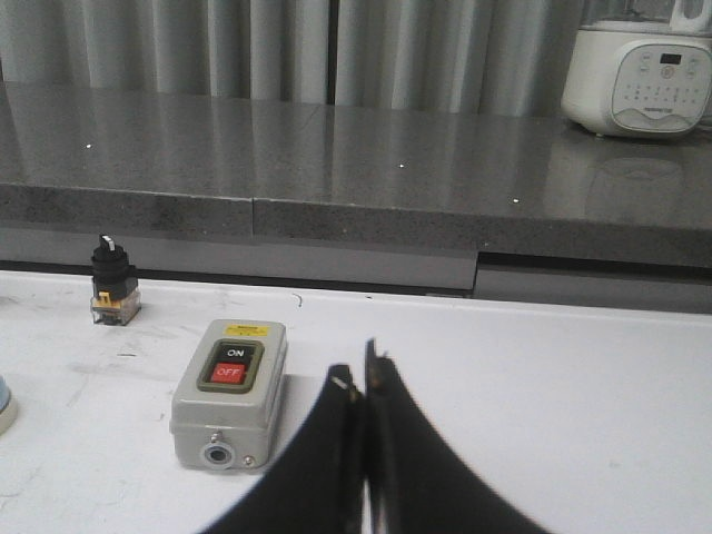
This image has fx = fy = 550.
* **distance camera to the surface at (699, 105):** 32.7 in
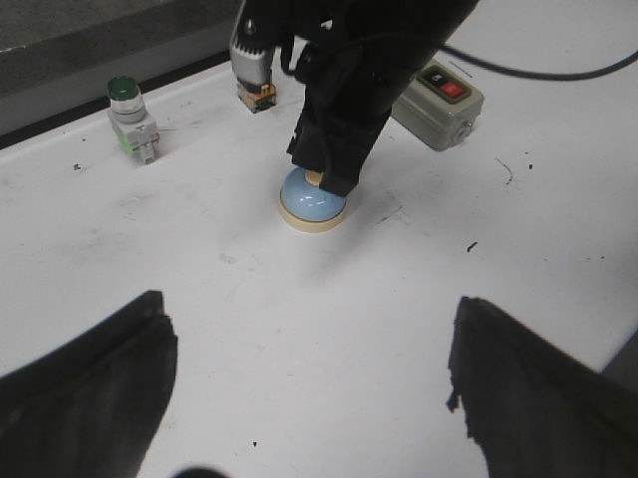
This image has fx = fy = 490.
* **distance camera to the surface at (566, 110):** 22.3 in
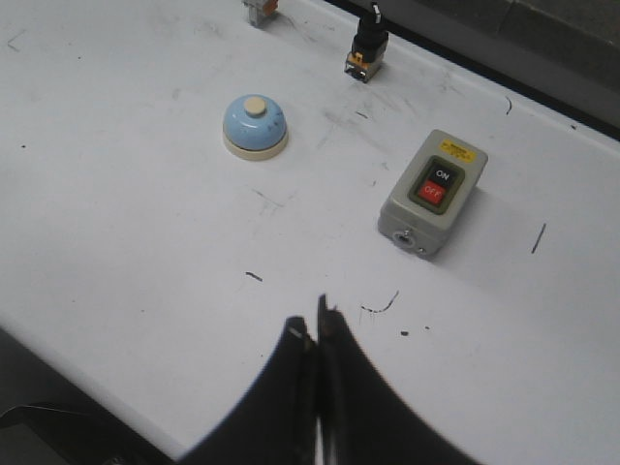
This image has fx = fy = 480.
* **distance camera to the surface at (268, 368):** 3.4 in
